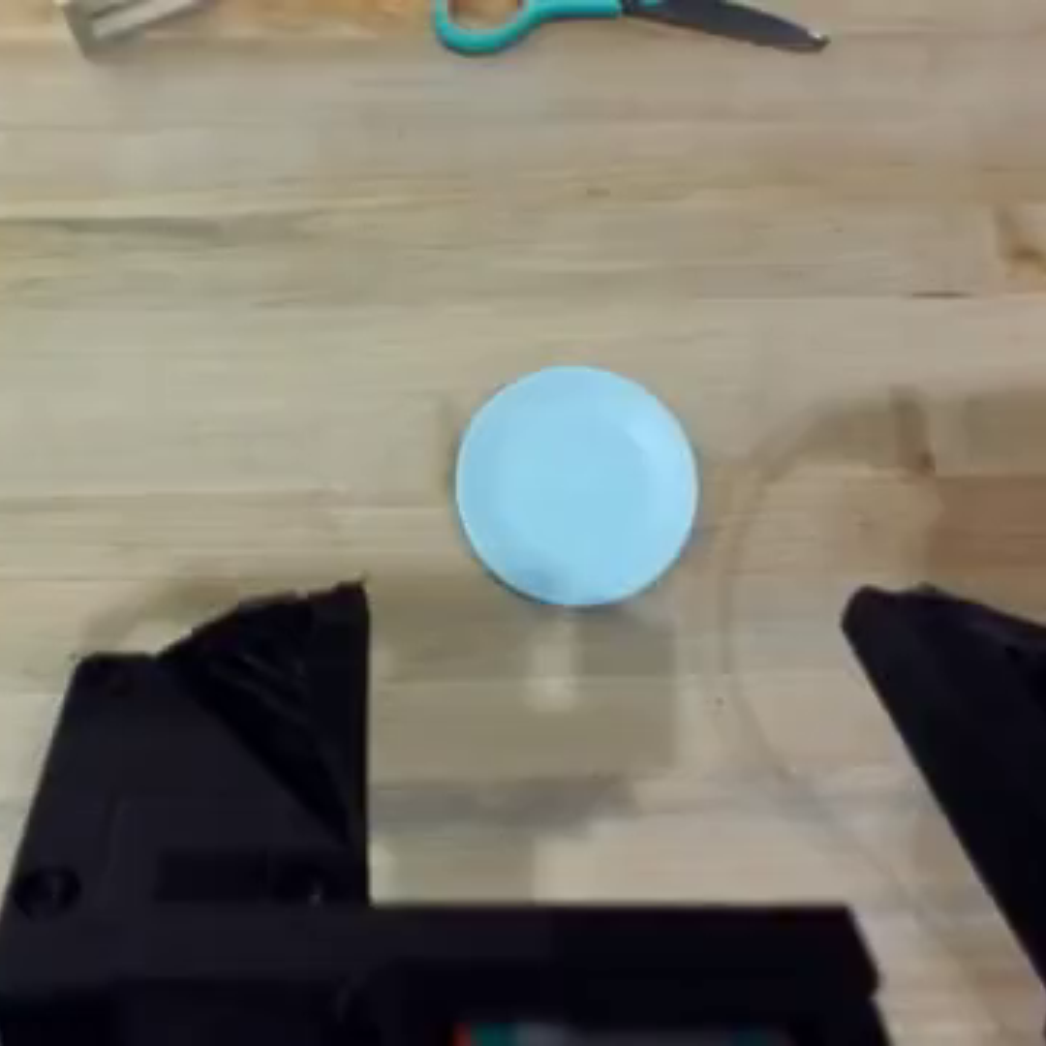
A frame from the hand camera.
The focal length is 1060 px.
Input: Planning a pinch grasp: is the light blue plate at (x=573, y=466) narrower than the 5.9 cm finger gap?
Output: no
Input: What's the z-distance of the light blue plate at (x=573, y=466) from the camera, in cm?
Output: approximately 50.5 cm
